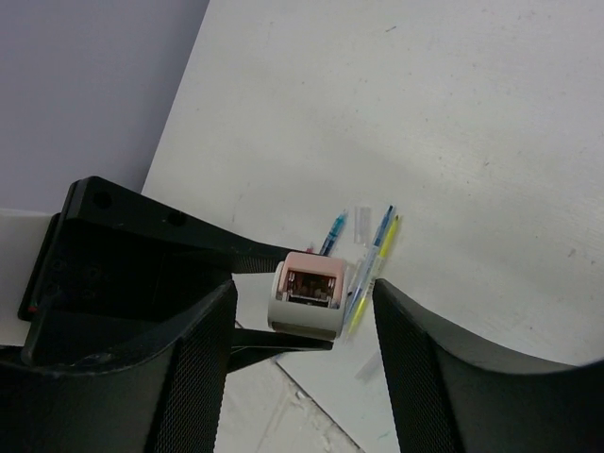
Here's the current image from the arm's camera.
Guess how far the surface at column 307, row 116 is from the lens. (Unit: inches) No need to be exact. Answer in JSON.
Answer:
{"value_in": 18}
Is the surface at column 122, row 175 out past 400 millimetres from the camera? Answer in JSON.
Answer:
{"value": true}
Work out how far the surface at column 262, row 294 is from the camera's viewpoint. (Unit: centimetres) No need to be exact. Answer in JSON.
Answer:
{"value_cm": 49}
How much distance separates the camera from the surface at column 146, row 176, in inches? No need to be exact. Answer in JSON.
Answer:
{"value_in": 29}
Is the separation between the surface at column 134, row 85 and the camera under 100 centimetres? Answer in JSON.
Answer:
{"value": true}
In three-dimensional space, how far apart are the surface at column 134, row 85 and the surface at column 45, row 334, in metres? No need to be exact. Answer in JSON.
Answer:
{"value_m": 0.62}
